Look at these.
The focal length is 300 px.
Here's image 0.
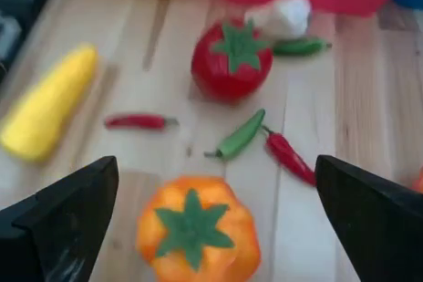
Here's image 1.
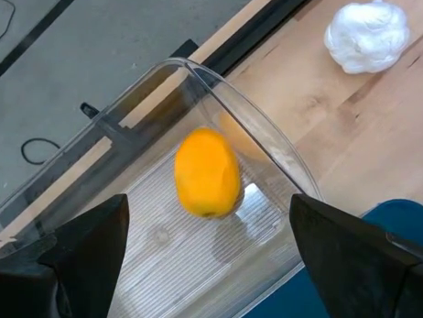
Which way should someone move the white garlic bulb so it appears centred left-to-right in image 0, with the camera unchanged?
left

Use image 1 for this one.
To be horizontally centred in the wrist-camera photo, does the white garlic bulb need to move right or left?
left

